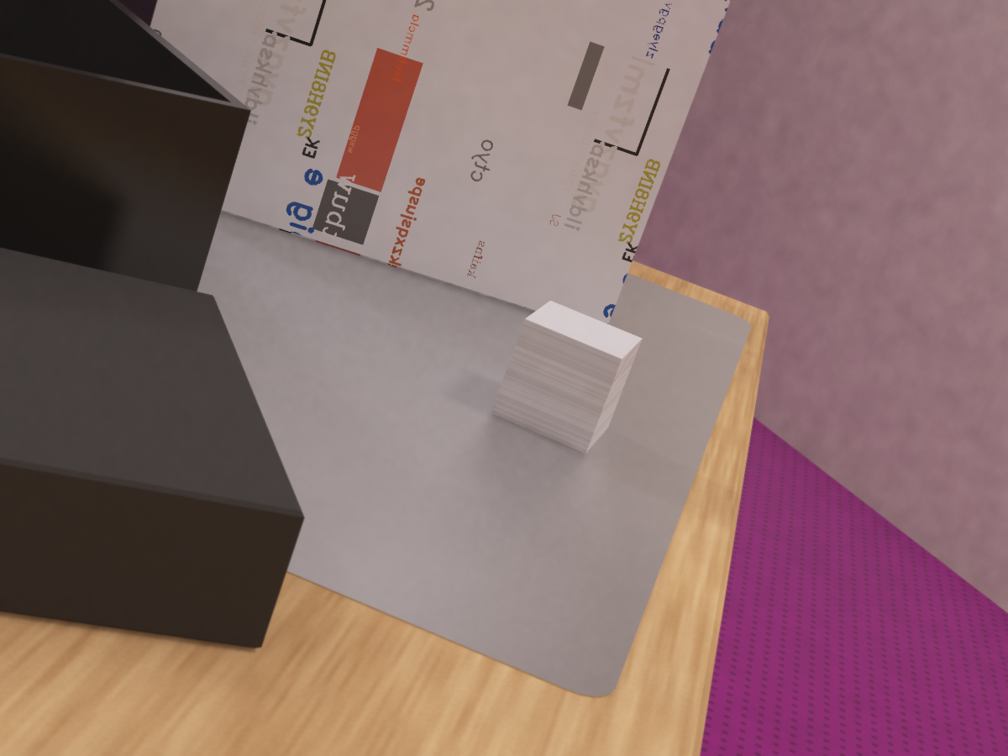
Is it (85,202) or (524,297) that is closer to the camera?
(85,202)

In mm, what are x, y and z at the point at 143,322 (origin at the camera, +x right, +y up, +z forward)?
(-77, 12, 376)

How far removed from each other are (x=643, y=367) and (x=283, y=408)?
0.579 ft

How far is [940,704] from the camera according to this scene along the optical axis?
9.053 feet

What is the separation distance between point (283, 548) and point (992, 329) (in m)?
3.213

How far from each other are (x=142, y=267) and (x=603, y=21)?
203 mm

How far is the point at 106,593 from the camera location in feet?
1.008

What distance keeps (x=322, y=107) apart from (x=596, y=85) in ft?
0.295

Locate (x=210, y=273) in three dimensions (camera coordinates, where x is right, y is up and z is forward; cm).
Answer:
(-8.7, 3.1, 52.0)

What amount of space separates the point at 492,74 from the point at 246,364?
162 mm

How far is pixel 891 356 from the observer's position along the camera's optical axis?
3.582 metres

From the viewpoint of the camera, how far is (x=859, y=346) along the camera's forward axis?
3660 millimetres

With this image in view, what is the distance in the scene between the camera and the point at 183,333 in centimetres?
37.8

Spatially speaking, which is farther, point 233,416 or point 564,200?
point 564,200

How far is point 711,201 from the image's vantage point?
4114 mm

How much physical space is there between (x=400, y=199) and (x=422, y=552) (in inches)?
8.79

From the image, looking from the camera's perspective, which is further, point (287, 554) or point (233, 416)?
point (233, 416)

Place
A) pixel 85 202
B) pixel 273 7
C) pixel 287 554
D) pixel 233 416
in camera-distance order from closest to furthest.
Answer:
pixel 287 554, pixel 233 416, pixel 85 202, pixel 273 7

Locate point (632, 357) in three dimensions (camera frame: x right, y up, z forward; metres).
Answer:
(0.037, 0.006, 0.498)

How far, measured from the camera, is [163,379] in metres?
0.349

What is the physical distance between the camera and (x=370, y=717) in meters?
0.313

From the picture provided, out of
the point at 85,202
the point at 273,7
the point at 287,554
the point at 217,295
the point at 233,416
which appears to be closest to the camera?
the point at 287,554

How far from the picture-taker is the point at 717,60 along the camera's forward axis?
415.6 centimetres
